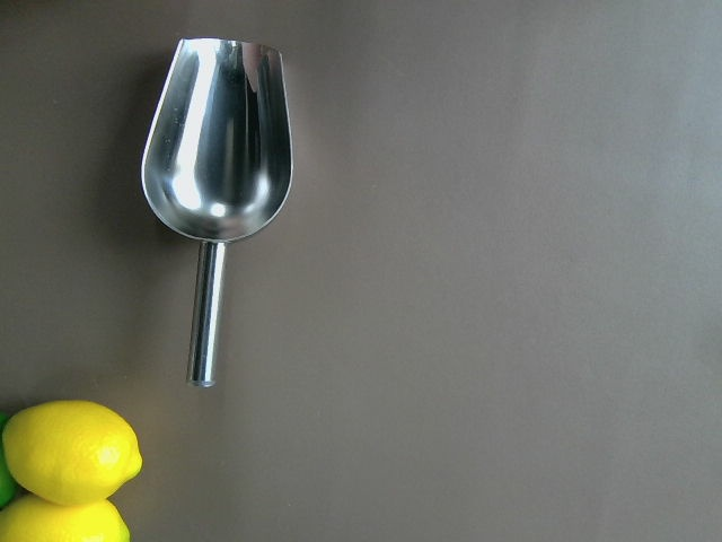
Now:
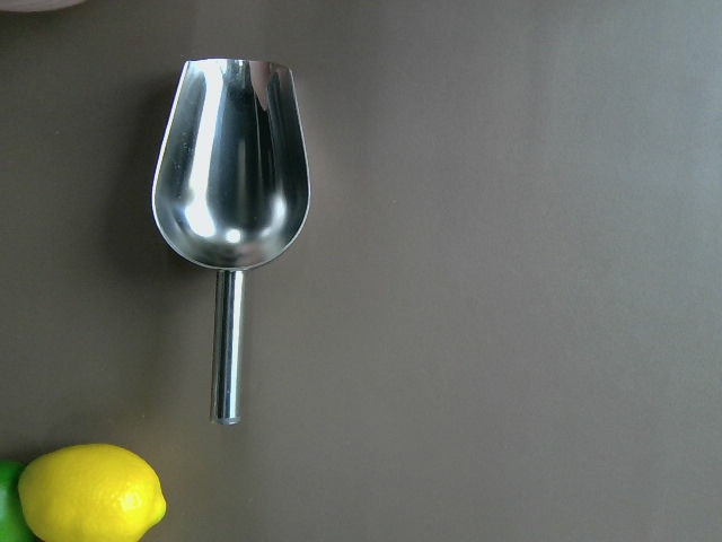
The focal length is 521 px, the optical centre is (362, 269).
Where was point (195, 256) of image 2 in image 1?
[180, 227]
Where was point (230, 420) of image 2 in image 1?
[205, 383]
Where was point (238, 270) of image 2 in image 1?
[220, 242]
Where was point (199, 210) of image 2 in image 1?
[186, 183]
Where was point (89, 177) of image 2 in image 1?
[83, 147]
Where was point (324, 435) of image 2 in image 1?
[296, 405]
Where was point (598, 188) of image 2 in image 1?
[570, 184]
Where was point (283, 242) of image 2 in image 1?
[265, 217]
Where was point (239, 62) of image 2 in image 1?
[232, 43]
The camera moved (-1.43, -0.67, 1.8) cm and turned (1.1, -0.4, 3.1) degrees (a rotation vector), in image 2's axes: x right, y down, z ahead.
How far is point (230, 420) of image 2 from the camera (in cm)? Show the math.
Same point in image 1: (205, 383)
Lens distortion: small
With the camera's turn undone = (205, 383) rotated by (-1.1, 0.4, -3.1) degrees = (215, 402)
Disparity in y = 402 - 420 = -18 px
Pixels from centre = 402 - 269 = 133 px
Depth = (focal length · move down - pixels from centre · move ahead) / disparity = (521 · (-0.67) - 133 · 1.8) / (-18) = (-349.07 - 239.4) / (-18) = -588.47 / (-18) = 32.7 cm
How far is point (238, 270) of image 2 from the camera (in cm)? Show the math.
Same point in image 1: (220, 242)
Lens distortion: small
With the camera's turn undone = (220, 242) rotated by (-1.1, 0.4, -3.1) degrees = (223, 260)
Disparity in x = 223 - 238 = -15 px
Pixels from centre = 223 - 362 = -139 px
Depth = (focal length · move right - pixels from centre · move ahead) / disparity = (521 · (-1.43) - (-139) · 1.8) / (-15) = (-745.03 - (-250.2)) / (-15) = -494.83 / (-15) = 33.0 cm
